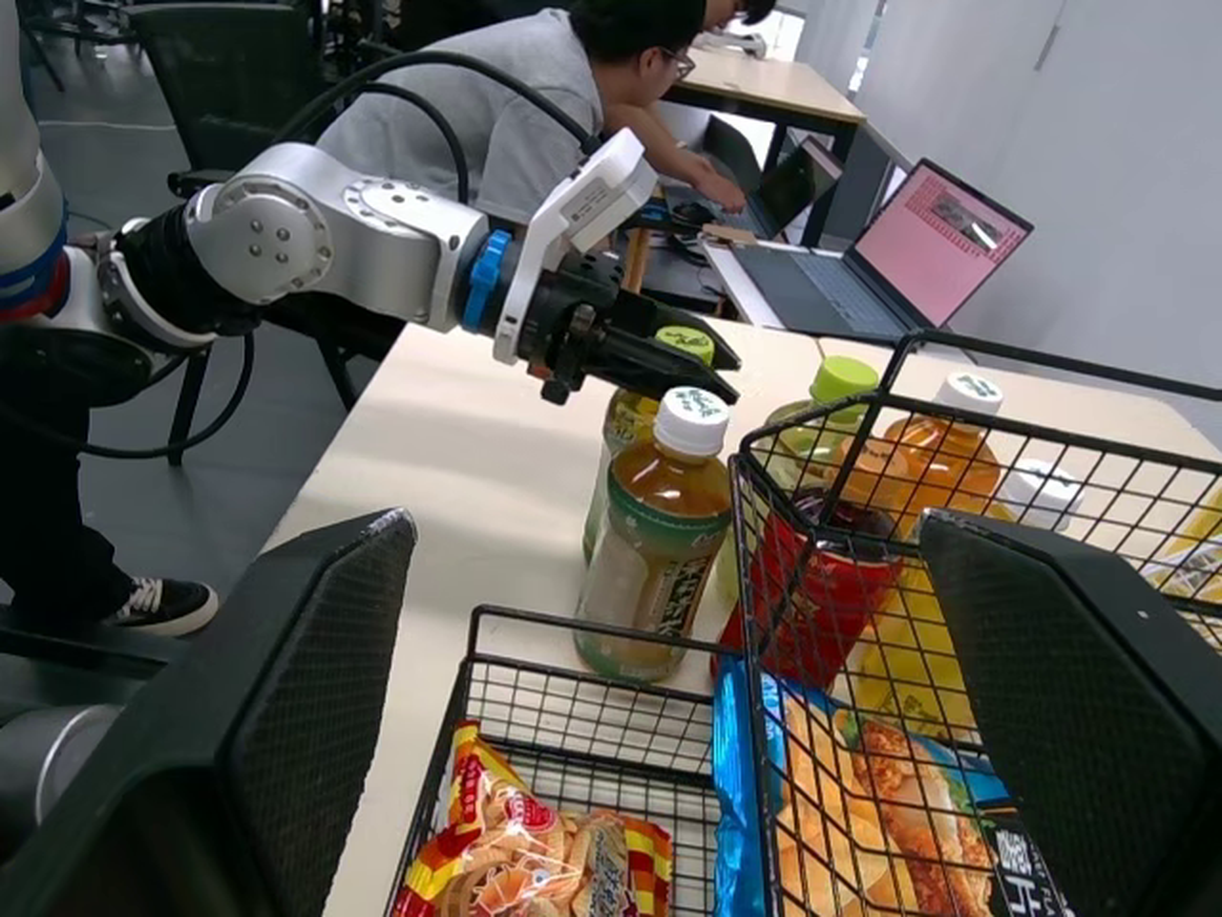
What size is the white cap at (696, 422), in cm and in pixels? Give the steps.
Real size ≈ 2.7 cm
Endpoints: (659, 413), (724, 429)
Size in pixels = sqrt((724 - 659)^2 + (429 - 413)^2) = 67 px
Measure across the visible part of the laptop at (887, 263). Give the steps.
Real size ≈ 37.8 cm
Endpoints: (778, 316), (1003, 207)
Size in pixels = sqrt((1003 - 778)^2 + (316 - 207)^2) = 250 px
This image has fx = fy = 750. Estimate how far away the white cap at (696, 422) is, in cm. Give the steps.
Depth = focal length * real size / size in pixels = 750 * 2.7 / 67 = 30.2 cm
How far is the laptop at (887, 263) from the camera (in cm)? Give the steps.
Depth = focal length * real size / size in pixels = 750 * 37.8 / 250 = 113.4 cm
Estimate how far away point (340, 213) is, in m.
0.316
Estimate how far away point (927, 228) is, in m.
1.202
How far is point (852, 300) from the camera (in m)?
1.186
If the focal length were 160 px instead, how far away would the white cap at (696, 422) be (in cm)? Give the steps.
Depth = focal length * real size / size in pixels = 160 * 2.7 / 67 = 6.4 cm
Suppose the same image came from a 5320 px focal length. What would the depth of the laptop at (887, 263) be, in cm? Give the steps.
Depth = focal length * real size / size in pixels = 5320 * 37.8 / 250 = 804.4 cm
